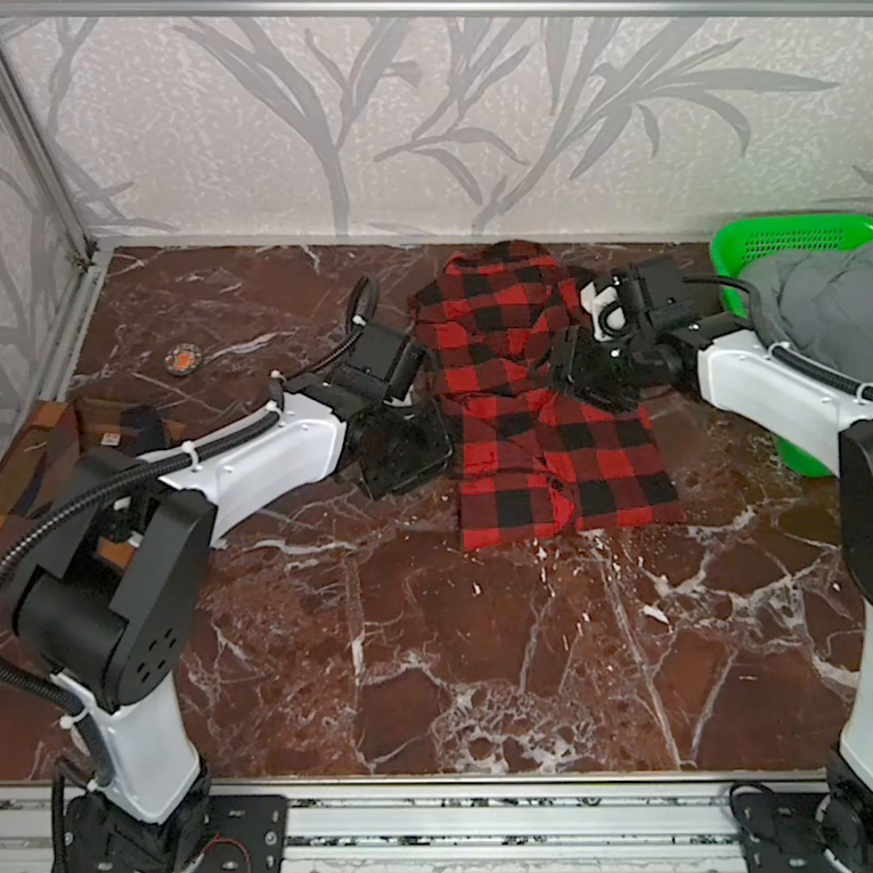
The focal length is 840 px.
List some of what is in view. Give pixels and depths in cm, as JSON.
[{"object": "small orange round object", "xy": [180, 359], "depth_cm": 110.6}]
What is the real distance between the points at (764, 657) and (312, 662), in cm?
46.7
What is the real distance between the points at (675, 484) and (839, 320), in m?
0.328
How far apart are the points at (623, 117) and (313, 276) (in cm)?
48.8
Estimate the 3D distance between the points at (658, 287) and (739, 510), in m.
0.337
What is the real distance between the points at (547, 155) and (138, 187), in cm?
59.1
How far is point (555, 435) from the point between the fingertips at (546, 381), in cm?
6.5
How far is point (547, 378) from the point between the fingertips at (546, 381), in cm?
7.9
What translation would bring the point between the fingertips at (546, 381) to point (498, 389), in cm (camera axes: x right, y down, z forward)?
-5.2, 1.5, 6.0
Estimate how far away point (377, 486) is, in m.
0.855
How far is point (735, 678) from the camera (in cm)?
85.4
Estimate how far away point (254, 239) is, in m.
1.283
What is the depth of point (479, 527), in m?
0.930
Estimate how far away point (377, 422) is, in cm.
71.7
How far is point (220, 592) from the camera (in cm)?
91.1
